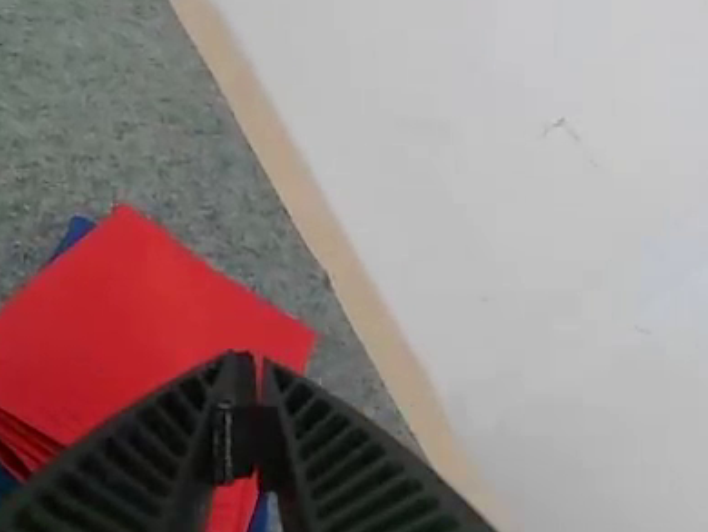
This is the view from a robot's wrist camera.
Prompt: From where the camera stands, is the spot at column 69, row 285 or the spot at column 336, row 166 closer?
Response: the spot at column 69, row 285

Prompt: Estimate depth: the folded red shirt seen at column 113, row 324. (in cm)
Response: 39.2 centimeters

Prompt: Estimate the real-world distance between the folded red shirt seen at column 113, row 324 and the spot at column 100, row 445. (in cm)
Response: 30.1 centimeters

